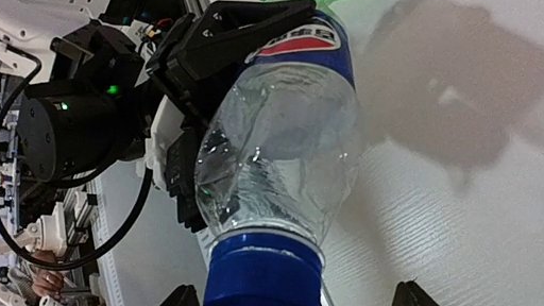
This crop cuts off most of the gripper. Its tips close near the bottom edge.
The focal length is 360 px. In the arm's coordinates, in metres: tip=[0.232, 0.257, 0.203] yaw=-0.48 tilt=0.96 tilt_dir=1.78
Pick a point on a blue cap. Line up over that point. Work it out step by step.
Blue cap: at (262, 289)
Where the gripper would land: (296, 304)
Gap right in the image ≈ 0.009 m, ignoring height (the point only appears left of the landing spot because of the viewpoint)
Gap up in the image ≈ 0.010 m
Image right, in the arm's axes = (cos(yaw), sin(yaw)) = (cos(-0.48), sin(-0.48)) = (0.887, -0.462)
Image up, in the arm's axes = (-sin(yaw), cos(yaw)) = (0.462, 0.887)
Move = gap right × image right + gap up × image up = 0.009 × (0.887, -0.462) + 0.010 × (0.462, 0.887) = (0.013, 0.005) m
New position = tip + move = (0.232, 0.257) + (0.013, 0.005) = (0.245, 0.262) m
Distance to move = √(0.013² + 0.005²) = 0.014 m
Already lined up (within 0.02 m)? 0.014 < 0.02, so yes
